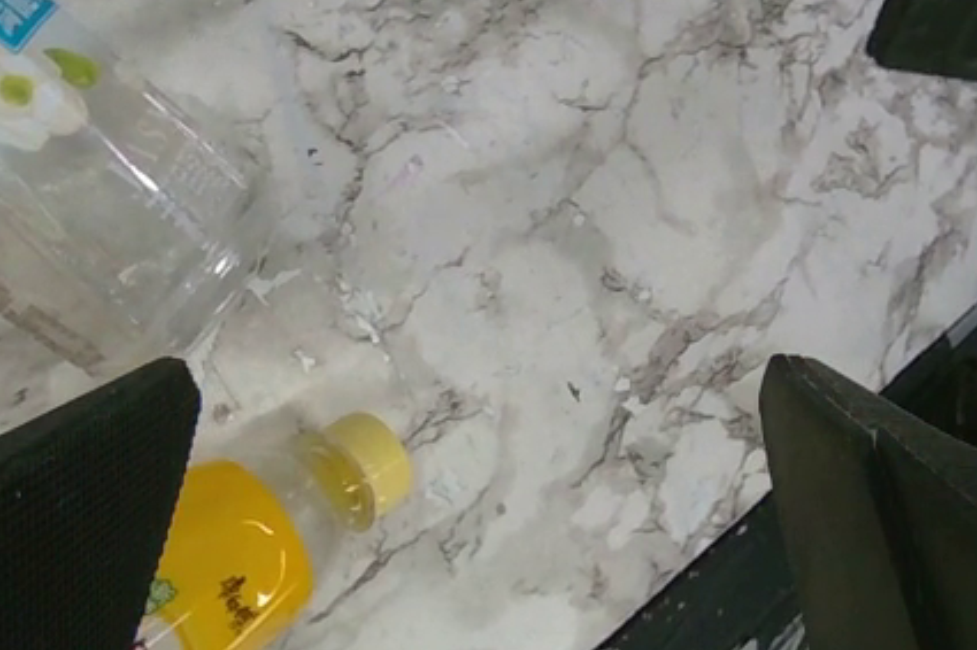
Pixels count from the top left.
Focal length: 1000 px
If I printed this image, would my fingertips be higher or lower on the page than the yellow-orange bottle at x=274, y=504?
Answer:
higher
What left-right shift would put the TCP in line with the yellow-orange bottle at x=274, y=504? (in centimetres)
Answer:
left by 5.4cm
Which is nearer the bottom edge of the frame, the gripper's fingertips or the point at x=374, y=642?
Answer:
the point at x=374, y=642
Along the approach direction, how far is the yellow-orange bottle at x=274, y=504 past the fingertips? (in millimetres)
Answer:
30mm
